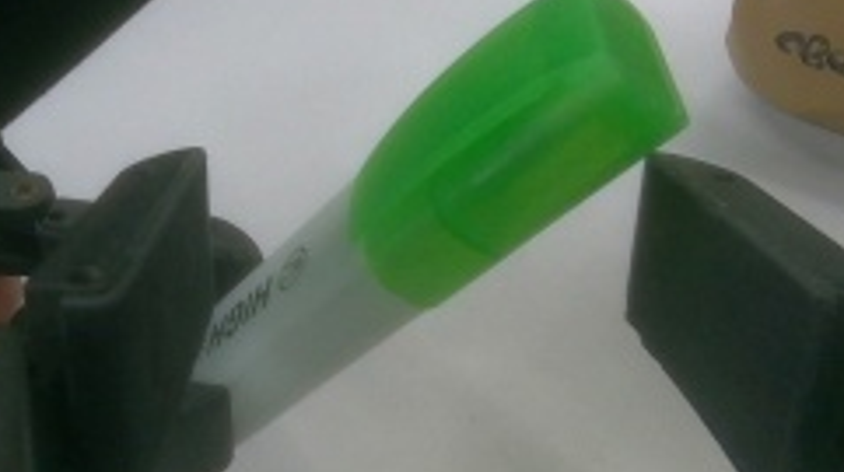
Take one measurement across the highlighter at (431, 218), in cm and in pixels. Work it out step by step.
Real size ≈ 1.6 cm
Endpoints: (379, 146), (474, 276)
Size in pixels = √((474 − 379)² + (276 − 146)²) = 161 px
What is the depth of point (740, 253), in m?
0.07
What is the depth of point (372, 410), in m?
0.21
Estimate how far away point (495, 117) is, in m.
0.07
